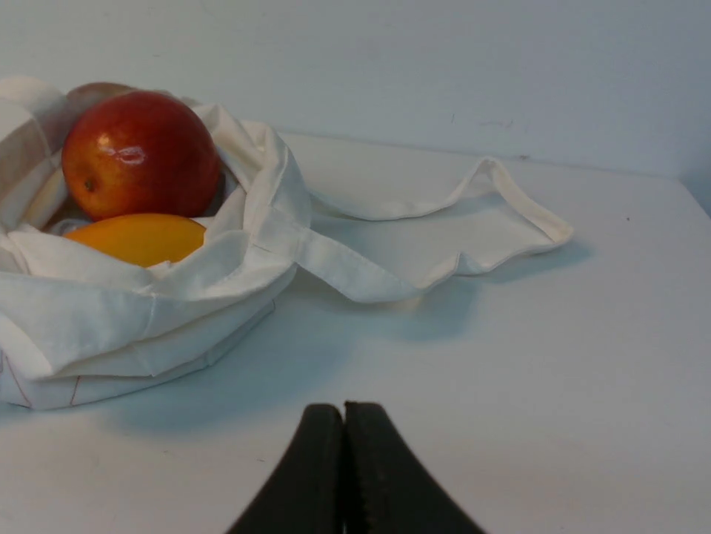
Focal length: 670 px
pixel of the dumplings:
No dumplings visible
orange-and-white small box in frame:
0
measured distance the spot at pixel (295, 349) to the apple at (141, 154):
131 millimetres
